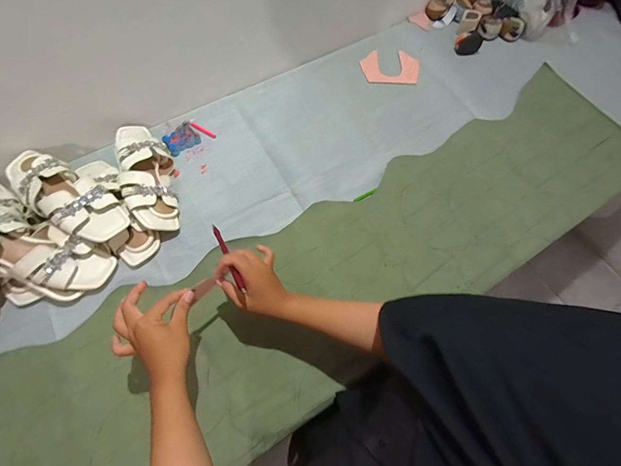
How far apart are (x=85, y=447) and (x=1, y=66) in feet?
2.203

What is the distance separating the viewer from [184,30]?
69.8 centimetres

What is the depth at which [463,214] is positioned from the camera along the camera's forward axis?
2.231 feet

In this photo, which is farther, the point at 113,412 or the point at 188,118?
the point at 188,118

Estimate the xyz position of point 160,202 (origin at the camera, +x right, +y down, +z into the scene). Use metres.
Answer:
(-0.290, -0.059, 0.628)

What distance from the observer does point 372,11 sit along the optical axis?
86.0 cm

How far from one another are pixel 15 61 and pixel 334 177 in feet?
2.088

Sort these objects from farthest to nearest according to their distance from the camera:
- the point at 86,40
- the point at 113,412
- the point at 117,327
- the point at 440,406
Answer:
the point at 86,40 > the point at 113,412 > the point at 117,327 > the point at 440,406

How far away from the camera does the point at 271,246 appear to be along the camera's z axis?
2.032 feet

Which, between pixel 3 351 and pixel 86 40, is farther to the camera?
pixel 86 40

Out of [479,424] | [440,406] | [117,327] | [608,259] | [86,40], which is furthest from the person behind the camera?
[608,259]

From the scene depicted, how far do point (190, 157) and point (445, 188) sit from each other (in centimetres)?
55.9

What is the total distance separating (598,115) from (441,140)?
0.405m

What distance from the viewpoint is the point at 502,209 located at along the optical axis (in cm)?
69.0

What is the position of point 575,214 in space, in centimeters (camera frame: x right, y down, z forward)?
(56.5, -4.0, 69.5)

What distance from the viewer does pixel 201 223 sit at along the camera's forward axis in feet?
2.163

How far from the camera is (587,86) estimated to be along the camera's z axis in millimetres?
988

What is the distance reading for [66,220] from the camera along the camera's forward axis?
0.565m

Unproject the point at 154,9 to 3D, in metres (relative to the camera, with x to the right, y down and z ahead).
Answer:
(-0.319, -0.457, 0.667)

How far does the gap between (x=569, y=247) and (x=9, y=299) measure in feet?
6.389

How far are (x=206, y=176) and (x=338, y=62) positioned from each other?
467 millimetres

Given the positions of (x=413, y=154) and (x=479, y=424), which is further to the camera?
(x=413, y=154)

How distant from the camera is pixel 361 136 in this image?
74.5cm
